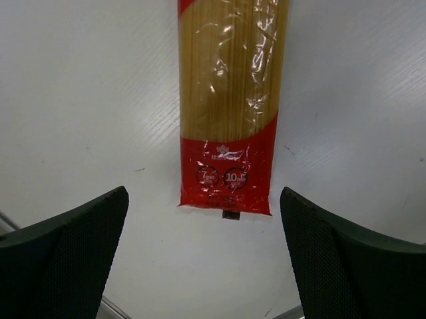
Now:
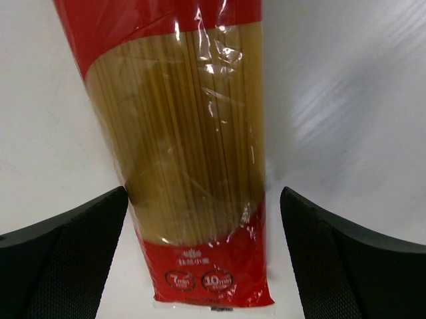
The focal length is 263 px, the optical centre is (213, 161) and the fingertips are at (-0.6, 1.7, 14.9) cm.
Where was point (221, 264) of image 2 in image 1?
[241, 162]
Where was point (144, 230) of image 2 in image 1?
[187, 128]
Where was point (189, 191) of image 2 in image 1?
[230, 98]
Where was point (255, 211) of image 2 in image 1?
[270, 123]
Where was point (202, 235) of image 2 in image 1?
[231, 136]
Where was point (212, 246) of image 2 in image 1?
[237, 146]
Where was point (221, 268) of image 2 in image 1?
[240, 166]
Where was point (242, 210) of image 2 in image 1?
[262, 119]
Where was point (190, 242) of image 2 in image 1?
[222, 140]
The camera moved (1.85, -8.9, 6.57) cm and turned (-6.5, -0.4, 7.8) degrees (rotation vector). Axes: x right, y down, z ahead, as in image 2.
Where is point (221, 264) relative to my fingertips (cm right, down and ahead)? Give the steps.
Same point in image 1: (241, 162)
Lens distortion: small
Without the rotation = (241, 162) rotated by (6.5, 0.4, -7.8) degrees = (241, 128)
Shift in y = 128 - 264 = -136 px
Pixels from centre = 128 - 161 = -33 px
Depth = (focal length × move down - pixels from centre × move ahead) / shift = (263 × (-8.9) - (-33) × 6.57) / (-136) = (-2340.7 - (-216.81)) / (-136) = -2123.89 / (-136) = 15.6 cm
Right of the camera = (x - centre x) × depth / focal length = (221 - 213) × 15.6 / 263 = 0.5 cm
Down from the camera = (y - centre y) × depth / focal length = (264 - 161) × 15.6 / 263 = 6.1 cm
From the fingertips = (right, down, depth) - fingertips = (0.5, 6.1, 15.6) - (-0.6, 1.7, 14.9) = (1.1, 4.4, 0.7) cm
Between the fingers? no
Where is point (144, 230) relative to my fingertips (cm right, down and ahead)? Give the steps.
Same point in image 1: (187, 128)
Lens distortion: small
Without the rotation = (187, 128) rotated by (6.5, 0.4, -7.8) degrees = (182, 101)
Shift in y = 101 - 230 = -129 px
Pixels from centre = 101 - 161 = -60 px
Depth = (focal length × move down - pixels from centre × move ahead) / shift = (263 × (-8.9) - (-60) × 6.57) / (-129) = (-2340.7 - (-394.2)) / (-129) = -1946.5 / (-129) = 15.1 cm
Right of the camera = (x - centre x) × depth / focal length = (144 - 213) × 15.1 / 263 = -4.0 cm
Down from the camera = (y - centre y) × depth / focal length = (230 - 161) × 15.1 / 263 = 4.0 cm
From the fingertips = (right, down, depth) - fingertips = (-4.0, 4.0, 15.1) - (-0.6, 1.7, 14.9) = (-3.4, 2.3, 0.2) cm
Between the fingers? maybe
